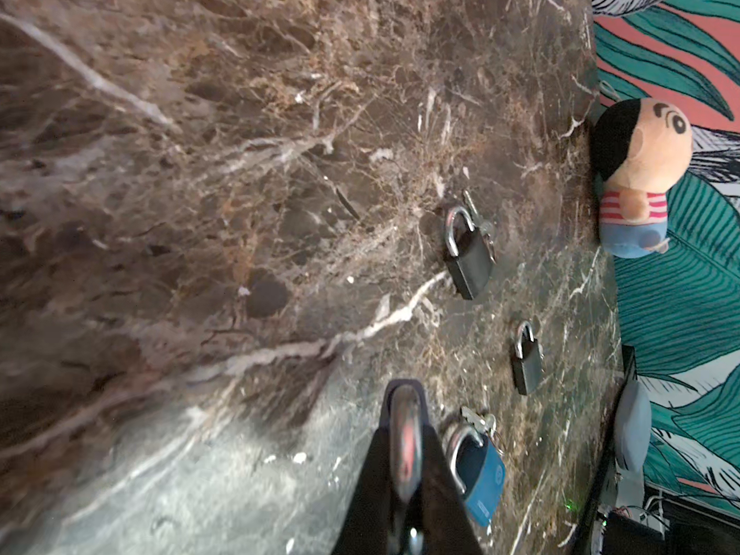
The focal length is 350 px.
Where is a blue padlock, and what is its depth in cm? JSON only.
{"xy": [473, 461], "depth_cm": 21.1}
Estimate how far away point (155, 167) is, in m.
0.101
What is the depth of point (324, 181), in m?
0.144
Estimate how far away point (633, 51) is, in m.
0.492
